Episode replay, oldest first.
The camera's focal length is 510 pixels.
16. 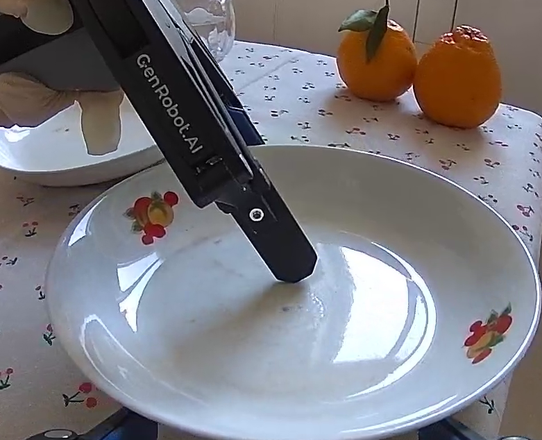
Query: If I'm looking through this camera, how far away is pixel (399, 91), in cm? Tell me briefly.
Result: Looks like 47.0 cm.
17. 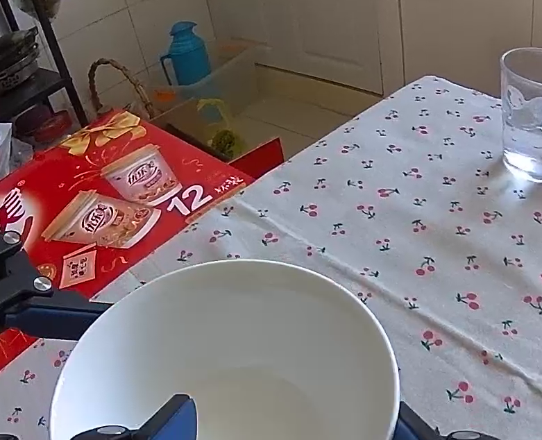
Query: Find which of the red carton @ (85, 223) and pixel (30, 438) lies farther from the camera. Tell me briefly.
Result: I think the red carton @ (85, 223).
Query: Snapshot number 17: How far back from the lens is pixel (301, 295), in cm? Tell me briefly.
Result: Roughly 16.3 cm from the viewpoint.
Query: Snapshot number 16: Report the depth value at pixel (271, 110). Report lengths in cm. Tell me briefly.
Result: Its depth is about 45.6 cm.
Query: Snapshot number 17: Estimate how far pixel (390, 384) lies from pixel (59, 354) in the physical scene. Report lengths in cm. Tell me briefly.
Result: Close to 29.7 cm.
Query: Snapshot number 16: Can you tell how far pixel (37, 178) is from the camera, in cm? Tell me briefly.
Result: Pixel (37, 178) sits about 31.6 cm away.
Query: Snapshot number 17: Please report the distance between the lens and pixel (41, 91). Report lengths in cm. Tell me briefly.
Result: Somewhere near 128.3 cm.
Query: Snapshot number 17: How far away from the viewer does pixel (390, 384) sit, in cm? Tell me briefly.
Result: 12.8 cm, roughly.
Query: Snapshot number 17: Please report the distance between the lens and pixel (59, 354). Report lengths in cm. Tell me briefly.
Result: 35.1 cm.
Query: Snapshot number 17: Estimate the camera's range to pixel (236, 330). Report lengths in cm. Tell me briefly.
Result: Approximately 17.0 cm.
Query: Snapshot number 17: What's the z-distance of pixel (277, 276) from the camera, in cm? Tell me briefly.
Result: Roughly 16.6 cm.
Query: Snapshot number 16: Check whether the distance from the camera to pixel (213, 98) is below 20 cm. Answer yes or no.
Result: Yes.
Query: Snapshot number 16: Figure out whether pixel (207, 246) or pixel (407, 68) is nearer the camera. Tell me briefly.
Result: Pretty sure it's pixel (207, 246).
